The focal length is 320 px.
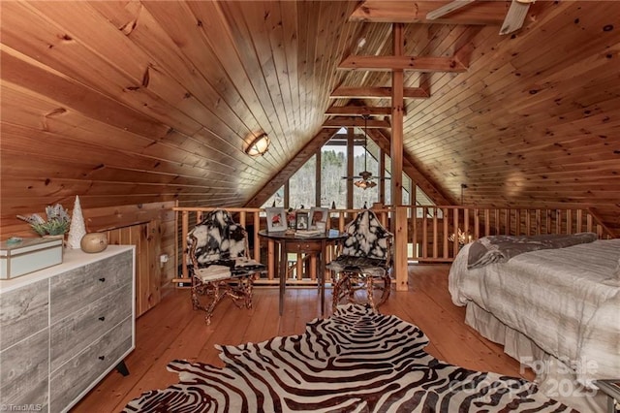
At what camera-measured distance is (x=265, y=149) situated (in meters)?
4.29

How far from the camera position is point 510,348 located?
2125mm

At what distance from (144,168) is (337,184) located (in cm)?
637

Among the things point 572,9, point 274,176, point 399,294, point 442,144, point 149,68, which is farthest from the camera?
point 274,176

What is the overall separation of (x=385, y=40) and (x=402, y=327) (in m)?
3.74

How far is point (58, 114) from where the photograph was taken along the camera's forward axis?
1.39 meters

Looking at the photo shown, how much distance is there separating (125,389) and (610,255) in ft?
9.99

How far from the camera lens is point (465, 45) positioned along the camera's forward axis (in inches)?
145

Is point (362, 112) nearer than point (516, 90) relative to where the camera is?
No

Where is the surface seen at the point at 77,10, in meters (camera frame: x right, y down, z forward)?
(-0.77, -0.65, 1.08)

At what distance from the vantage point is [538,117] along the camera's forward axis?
3.59m

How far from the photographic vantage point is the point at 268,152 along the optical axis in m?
5.09

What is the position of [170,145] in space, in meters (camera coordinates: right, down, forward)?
(-1.03, -0.45, 2.40)

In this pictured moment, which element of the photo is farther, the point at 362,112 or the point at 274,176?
the point at 274,176

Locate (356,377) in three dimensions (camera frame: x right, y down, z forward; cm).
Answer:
(27, 99, 188)

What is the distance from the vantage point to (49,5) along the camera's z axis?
1.01 m

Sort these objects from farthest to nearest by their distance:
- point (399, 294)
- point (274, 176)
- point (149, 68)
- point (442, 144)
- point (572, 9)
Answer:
point (274, 176) → point (442, 144) → point (399, 294) → point (572, 9) → point (149, 68)

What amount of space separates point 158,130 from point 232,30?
0.80m

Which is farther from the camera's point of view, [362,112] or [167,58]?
[362,112]

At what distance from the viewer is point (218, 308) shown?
2996 mm

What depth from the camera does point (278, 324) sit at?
2.65 m

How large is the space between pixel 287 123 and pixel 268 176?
9.47 feet

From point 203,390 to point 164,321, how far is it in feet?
3.86
